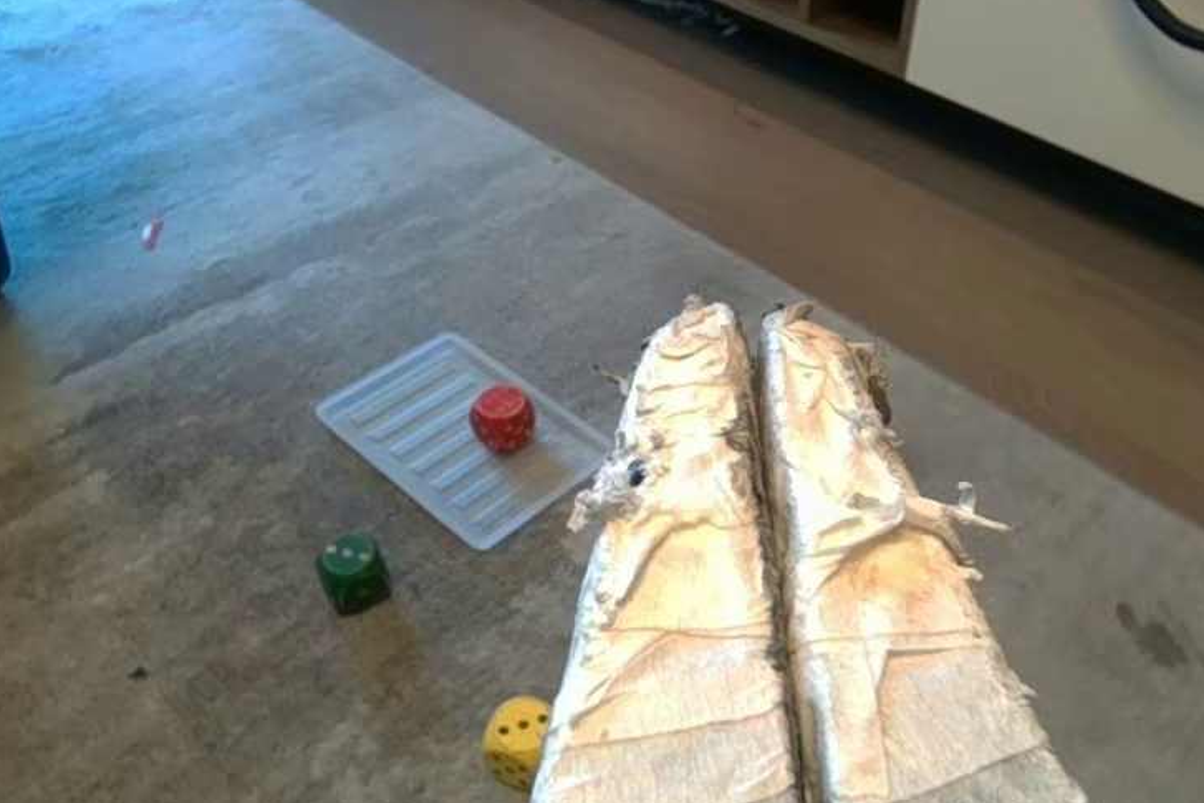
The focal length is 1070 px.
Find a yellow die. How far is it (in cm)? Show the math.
Location: (517, 722)
Edge pixels: (501, 781), (526, 697)
Size in pixels = sqrt((526 - 501)^2 + (781 - 697)^2) = 88 px
True size: about 6.3 cm
Distance from the camera = focal length * true size / size in pixels = 1070 * 6.3 / 88 = 76.6 cm
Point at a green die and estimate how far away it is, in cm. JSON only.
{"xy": [348, 562], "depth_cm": 89.4}
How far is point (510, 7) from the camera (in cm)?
189.1
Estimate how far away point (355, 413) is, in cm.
109.9
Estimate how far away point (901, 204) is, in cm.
144.2
